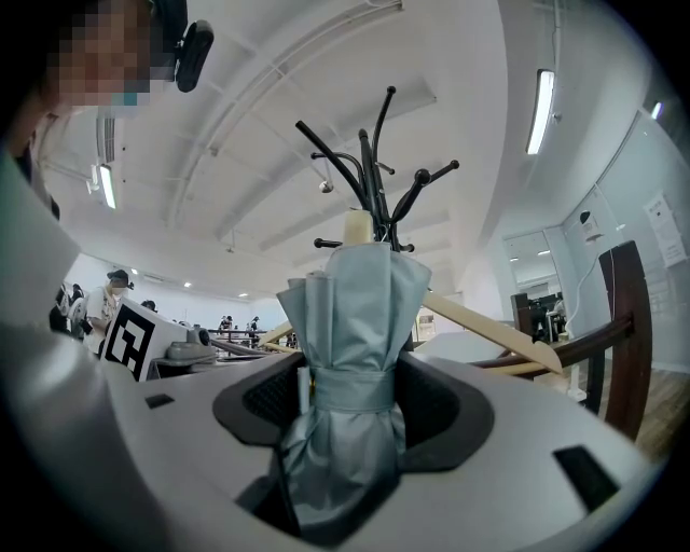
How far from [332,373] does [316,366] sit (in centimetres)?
1.1

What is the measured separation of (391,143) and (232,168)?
104.00 inches

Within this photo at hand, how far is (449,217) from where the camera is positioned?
11.818ft

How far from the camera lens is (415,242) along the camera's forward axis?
4.486 meters

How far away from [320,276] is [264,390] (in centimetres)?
6.4

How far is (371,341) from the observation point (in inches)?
3.37

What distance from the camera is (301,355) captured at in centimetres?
9.5

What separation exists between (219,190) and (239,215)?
83.3 centimetres

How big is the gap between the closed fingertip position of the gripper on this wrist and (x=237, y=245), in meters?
5.092

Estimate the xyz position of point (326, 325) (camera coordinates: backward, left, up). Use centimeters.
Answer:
(-8.6, 1.2, -2.7)

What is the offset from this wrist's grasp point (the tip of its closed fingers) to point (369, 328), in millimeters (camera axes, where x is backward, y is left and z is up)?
(19, -19, 24)

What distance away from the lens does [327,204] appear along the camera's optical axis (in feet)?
11.090

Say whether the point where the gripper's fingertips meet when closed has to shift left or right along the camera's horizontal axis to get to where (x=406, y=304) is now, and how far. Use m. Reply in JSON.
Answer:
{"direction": "right", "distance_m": 0.042}

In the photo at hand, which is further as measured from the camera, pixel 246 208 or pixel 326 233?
pixel 326 233

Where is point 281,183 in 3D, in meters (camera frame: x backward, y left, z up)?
(-2.635, 1.203, 1.669)

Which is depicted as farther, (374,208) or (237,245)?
(237,245)

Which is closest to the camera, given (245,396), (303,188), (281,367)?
(245,396)

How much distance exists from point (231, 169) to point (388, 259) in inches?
132.39

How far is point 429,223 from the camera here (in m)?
3.852

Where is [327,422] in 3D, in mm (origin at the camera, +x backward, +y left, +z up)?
(-80, 13, -90)

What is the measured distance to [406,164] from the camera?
8.096 feet

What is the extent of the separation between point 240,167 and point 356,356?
10.867 ft

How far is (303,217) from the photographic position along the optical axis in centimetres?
369.8

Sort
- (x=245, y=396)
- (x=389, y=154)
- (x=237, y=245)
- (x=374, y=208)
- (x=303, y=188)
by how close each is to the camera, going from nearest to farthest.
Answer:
(x=245, y=396) < (x=374, y=208) < (x=389, y=154) < (x=303, y=188) < (x=237, y=245)

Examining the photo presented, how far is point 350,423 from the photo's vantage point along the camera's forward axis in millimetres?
78

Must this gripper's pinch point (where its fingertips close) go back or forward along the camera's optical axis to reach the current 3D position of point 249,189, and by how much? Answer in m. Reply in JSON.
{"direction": "forward", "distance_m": 2.563}

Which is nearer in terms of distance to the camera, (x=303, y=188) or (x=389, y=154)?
(x=389, y=154)
